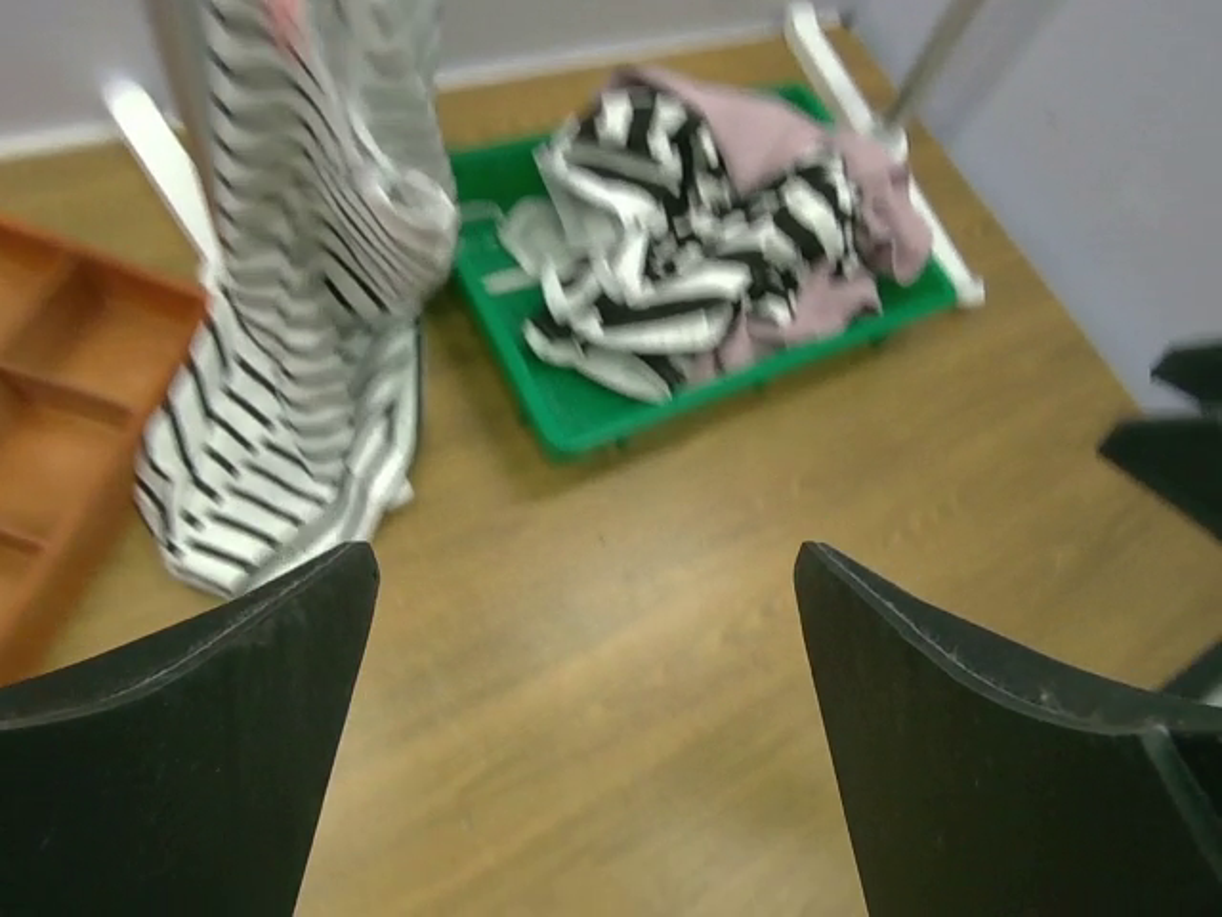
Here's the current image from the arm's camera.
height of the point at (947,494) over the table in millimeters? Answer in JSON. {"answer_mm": 0}
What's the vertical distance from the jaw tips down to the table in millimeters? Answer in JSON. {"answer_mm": 334}
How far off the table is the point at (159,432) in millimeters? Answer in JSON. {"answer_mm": 44}
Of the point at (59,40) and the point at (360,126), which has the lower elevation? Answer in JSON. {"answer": "point at (59,40)"}
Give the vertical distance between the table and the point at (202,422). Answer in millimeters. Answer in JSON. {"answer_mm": 41}
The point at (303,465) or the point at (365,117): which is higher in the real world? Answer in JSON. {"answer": "point at (365,117)"}
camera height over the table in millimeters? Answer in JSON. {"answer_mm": 475}
